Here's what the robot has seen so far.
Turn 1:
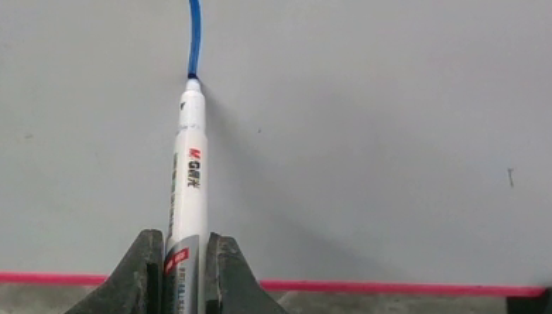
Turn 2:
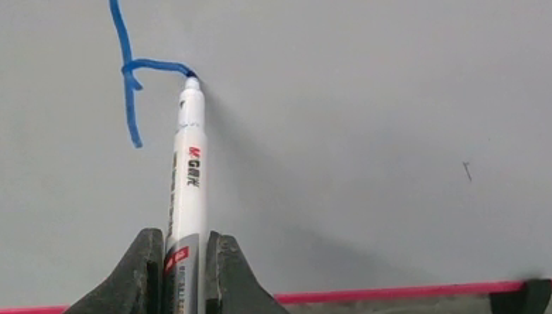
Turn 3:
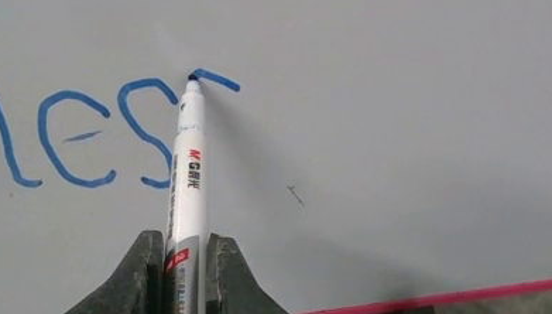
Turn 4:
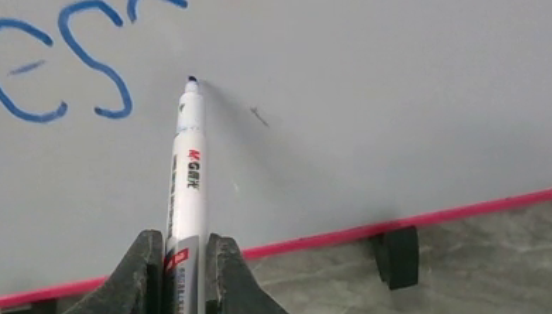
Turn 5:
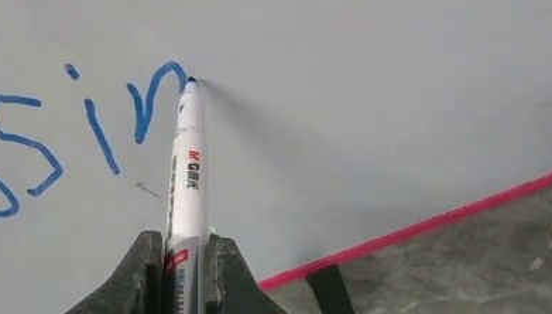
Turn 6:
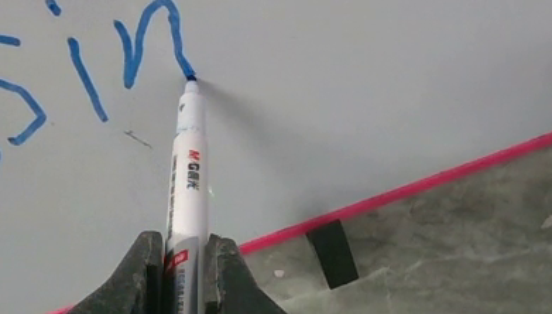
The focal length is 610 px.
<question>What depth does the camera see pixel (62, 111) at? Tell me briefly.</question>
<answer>18.0 centimeters.</answer>
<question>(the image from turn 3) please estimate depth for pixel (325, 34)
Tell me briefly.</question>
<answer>I'd say 19.8 centimeters.</answer>
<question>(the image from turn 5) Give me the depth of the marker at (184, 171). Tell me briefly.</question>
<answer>I'd estimate 15.4 centimeters.</answer>
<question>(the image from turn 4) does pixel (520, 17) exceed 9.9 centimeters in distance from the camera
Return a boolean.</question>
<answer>True</answer>
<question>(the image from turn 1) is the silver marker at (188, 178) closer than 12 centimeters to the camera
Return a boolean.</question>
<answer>False</answer>
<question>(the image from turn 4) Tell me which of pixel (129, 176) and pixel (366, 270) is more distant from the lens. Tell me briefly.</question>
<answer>Pixel (366, 270), I'd say.</answer>
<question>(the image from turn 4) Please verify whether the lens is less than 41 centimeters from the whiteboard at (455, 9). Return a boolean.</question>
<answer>True</answer>
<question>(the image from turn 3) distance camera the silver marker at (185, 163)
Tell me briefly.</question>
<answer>Looks like 15.8 centimeters.</answer>
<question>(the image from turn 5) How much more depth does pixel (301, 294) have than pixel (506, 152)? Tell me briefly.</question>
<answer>5.2 centimeters, approximately.</answer>
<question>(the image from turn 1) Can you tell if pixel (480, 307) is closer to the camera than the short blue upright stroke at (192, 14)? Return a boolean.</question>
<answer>False</answer>
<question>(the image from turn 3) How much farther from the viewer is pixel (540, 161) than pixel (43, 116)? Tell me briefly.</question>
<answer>My estimate is 4.2 centimeters.</answer>
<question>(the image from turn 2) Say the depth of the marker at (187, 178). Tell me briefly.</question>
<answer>15.5 centimeters, roughly.</answer>
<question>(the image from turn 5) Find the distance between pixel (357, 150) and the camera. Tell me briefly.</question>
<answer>That's 21.4 centimeters.</answer>
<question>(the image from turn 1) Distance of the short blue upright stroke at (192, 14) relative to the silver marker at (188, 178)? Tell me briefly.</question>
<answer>My estimate is 6.0 centimeters.</answer>
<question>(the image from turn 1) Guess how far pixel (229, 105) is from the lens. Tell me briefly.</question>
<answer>Approximately 21.0 centimeters.</answer>
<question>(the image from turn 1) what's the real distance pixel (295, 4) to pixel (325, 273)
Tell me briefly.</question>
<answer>About 12.4 centimeters.</answer>
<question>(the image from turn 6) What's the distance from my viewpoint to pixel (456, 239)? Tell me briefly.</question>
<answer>I'd estimate 27.0 centimeters.</answer>
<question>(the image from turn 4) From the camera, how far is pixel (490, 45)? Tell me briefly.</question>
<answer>It's about 21.8 centimeters away.</answer>
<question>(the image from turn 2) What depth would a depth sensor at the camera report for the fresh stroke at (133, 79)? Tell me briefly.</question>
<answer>I'd estimate 19.7 centimeters.</answer>
